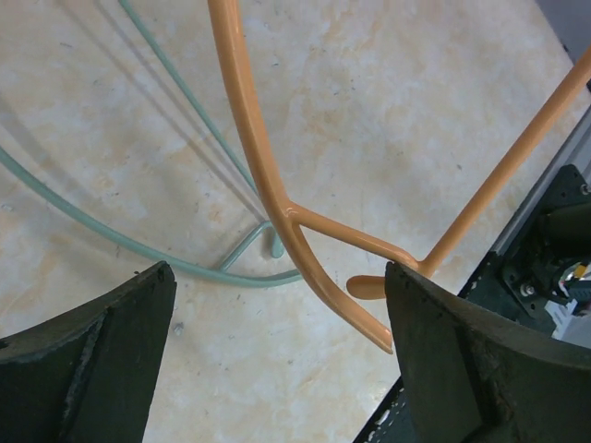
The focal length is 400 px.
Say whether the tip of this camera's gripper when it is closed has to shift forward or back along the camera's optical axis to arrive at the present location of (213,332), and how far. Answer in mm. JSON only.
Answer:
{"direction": "forward", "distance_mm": 131}

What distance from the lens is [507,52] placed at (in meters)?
0.484

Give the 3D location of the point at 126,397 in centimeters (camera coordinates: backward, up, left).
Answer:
(-10.1, -4.5, 4.4)

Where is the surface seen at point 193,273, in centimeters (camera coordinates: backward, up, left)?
(-27.9, -3.7, 7.2)

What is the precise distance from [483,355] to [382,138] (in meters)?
0.317

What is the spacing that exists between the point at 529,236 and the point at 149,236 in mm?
388

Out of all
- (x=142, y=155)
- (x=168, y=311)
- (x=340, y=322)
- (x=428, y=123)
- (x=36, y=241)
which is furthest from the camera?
(x=428, y=123)

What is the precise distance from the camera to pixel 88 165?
258 millimetres

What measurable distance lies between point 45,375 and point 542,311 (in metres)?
0.480

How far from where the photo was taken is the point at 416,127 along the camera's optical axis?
15.64 inches

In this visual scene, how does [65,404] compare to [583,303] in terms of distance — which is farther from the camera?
[583,303]

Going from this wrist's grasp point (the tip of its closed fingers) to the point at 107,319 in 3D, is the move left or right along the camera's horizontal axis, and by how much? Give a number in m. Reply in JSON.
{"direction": "left", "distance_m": 0.037}

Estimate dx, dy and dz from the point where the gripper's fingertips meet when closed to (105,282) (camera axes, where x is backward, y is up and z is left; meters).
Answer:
(-0.104, -0.021, 0.117)

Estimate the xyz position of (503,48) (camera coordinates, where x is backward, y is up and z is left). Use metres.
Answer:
(-0.482, 0.206, -0.248)

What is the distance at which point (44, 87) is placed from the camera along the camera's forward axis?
252 millimetres

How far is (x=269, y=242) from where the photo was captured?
0.309 meters

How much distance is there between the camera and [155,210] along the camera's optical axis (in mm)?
273

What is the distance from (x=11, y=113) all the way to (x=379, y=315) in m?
0.310

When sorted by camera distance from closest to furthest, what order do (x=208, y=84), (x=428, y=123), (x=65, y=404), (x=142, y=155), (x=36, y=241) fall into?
(x=65, y=404) < (x=36, y=241) < (x=142, y=155) < (x=208, y=84) < (x=428, y=123)

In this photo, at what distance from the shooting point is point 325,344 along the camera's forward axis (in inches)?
12.53

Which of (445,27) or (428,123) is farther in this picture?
(445,27)

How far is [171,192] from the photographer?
0.280 meters

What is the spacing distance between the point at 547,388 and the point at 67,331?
8.8 centimetres

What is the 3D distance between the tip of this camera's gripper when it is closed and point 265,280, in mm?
155

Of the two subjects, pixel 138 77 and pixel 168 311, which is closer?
pixel 168 311

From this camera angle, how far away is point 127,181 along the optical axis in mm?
268

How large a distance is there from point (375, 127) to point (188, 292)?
224mm
